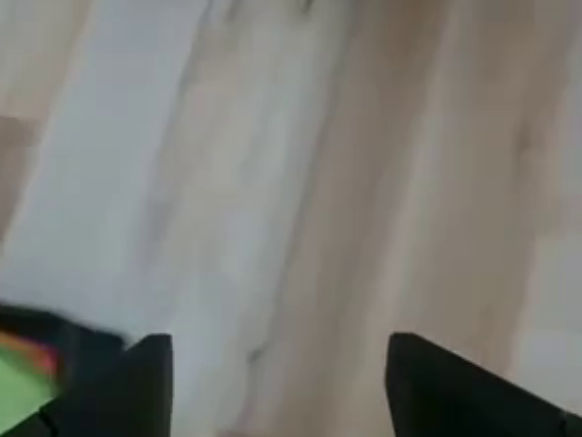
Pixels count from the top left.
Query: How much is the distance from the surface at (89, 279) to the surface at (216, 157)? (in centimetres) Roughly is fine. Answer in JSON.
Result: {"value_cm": 6}
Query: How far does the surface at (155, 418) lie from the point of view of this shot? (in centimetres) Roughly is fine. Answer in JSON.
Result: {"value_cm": 9}
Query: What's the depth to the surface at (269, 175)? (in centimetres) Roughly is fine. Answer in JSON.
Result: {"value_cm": 22}
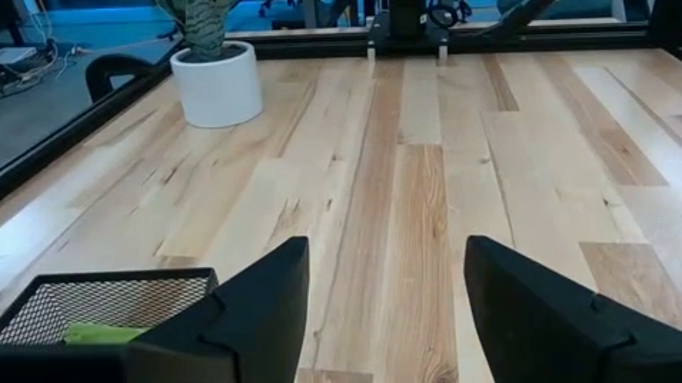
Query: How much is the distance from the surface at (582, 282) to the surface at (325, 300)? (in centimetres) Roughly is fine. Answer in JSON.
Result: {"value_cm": 16}
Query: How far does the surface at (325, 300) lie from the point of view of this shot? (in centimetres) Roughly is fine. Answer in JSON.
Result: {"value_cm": 29}
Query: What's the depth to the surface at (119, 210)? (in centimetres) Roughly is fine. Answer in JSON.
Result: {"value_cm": 40}
